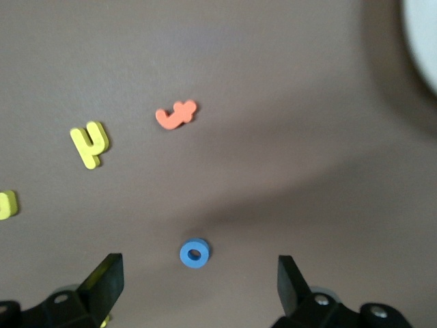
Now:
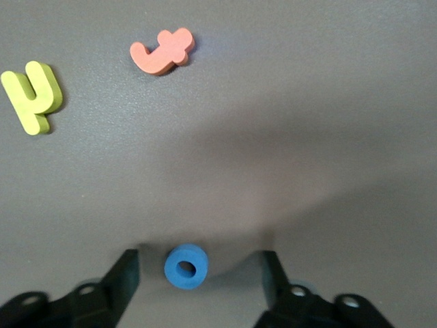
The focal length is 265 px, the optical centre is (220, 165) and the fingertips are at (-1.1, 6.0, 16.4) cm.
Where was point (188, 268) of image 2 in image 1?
[195, 254]
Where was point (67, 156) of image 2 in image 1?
[112, 181]
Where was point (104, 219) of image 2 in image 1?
[138, 222]
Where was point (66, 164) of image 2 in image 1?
[111, 186]
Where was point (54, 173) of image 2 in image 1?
[103, 192]
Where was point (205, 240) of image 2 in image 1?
[207, 236]
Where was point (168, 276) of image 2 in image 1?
[182, 259]
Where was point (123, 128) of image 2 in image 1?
[149, 162]
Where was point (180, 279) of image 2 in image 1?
[190, 261]
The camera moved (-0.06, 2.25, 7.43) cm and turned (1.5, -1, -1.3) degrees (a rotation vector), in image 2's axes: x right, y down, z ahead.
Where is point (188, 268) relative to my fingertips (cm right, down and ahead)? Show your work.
Same point in image 1: (195, 254)
Lens distortion: small
Without the rotation = (195, 254) rotated by (-1.5, 1, 1.3) degrees = (197, 261)
Parallax in x = 197 - 188 = 9 px, too small to triangulate
Depth by eye ≈ 15.4 cm
Right of the camera = (x - centre x) × depth / focal length = (188 - 220) × 15.4 / 265 = -1.9 cm
Down from the camera = (y - centre y) × depth / focal length = (268 - 165) × 15.4 / 265 = 6.0 cm
Offset = (right, down, depth) - fingertips = (-1.9, 6.0, 15.4) - (-1.1, 6.0, 16.4) = (-0.8, 0.0, -1.0) cm
Between the fingers? yes
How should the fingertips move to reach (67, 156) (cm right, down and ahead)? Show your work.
Same point in image 1: (112, 181)
Lens distortion: small
Without the rotation = (112, 181) rotated by (-1.5, 1, 1.3) degrees = (117, 185)
Parallax in x = 117 - 67 = 50 px
Pixels from centre = 117 - 220 = -103 px
Depth = (focal length × move right - pixels from centre × move ahead) / parallax = (265 × (-0.06) - (-103) × 7.43) / 50 = (-15.9 - (-765.29)) / 50 = 749.39 / 50 = 15.0 cm
Right of the camera = (x - centre x) × depth / focal length = (67 - 220) × 15.0 / 265 = -8.7 cm
Down from the camera = (y - centre y) × depth / focal length = (156 - 165) × 15.0 / 265 = -0.5 cm
Offset = (right, down, depth) - fingertips = (-8.7, -0.5, 15.0) - (-1.1, 6.0, 16.4) = (-7.6, -6.5, -1.4) cm
Between the fingers? no
